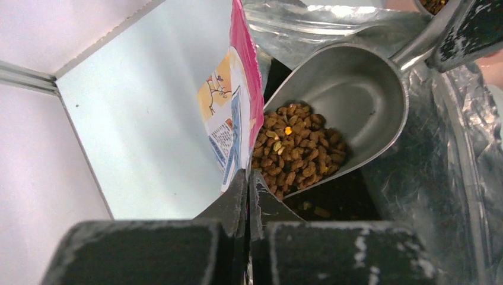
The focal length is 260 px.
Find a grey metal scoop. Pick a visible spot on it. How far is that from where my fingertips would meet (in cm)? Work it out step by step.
Where the fingertips would meet: pixel (249, 173), depth ≈ 14.9 cm
Grey metal scoop: pixel (350, 101), depth ≈ 18.1 cm
Forward = object depth - fingertip depth = 18.1 - 14.9 = 3.2 cm
Right of the fingertips ≈ 7.1 cm
Down from the fingertips ≈ -4.7 cm
Straight-line distance = sqrt(forward^2 + right^2 + down^2) = sqrt(3.2^2 + 7.1^2 + (-4.7)^2) = 9.1 cm
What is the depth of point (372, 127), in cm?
17.1
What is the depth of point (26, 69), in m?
0.516
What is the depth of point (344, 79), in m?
0.180
